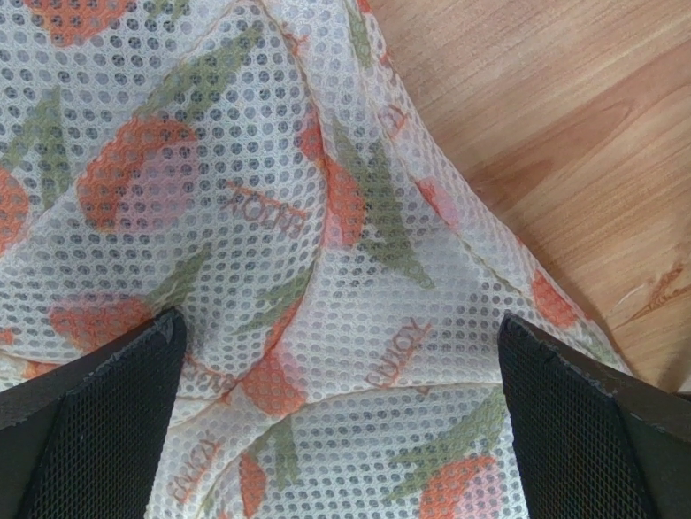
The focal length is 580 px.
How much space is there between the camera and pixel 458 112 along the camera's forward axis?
16.1 cm

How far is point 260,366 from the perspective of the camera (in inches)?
6.16

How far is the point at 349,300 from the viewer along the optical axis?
14.8 centimetres

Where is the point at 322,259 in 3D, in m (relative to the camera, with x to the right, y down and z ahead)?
(-0.006, 0.000, 0.145)

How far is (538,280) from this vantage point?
0.523 feet

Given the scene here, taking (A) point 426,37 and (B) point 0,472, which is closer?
(B) point 0,472

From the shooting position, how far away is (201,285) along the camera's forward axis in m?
0.140

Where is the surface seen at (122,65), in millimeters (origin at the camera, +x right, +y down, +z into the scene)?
(-47, -41, 119)

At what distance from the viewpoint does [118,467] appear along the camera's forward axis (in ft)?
0.348

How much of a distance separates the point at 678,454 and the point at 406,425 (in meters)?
0.096

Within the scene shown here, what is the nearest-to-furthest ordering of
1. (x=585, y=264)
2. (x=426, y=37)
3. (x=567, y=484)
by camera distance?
(x=567, y=484), (x=426, y=37), (x=585, y=264)

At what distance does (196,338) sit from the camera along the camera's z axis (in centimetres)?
14.7

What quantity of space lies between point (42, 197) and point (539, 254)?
0.138m

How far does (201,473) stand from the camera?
0.164m

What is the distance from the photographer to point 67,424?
8.7cm

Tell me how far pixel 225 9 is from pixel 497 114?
0.081 meters

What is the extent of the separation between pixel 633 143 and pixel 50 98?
154 mm

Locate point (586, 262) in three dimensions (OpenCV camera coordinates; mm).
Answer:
(76, 1, 180)

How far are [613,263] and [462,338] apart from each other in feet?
0.207

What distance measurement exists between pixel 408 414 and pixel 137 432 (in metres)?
0.075

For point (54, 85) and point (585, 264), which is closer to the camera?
point (54, 85)

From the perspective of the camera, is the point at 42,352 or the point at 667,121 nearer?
the point at 42,352

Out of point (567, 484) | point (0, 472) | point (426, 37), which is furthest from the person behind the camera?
point (426, 37)
